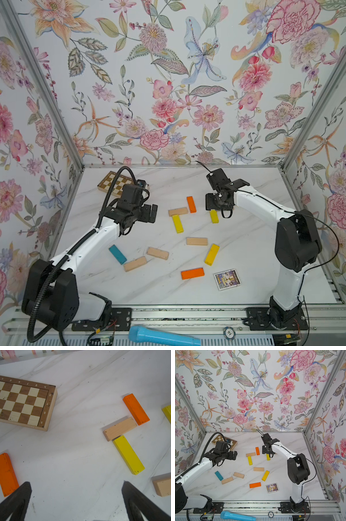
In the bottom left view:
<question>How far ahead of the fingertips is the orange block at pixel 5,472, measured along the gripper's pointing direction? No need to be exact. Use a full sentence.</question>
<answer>The along-axis distance from the fingertips to the orange block at pixel 5,472 works out to 10cm.</answer>
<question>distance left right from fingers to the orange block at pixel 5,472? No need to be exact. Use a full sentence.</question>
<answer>Measured left/right from the fingertips, the orange block at pixel 5,472 sits 17cm to the left.</answer>
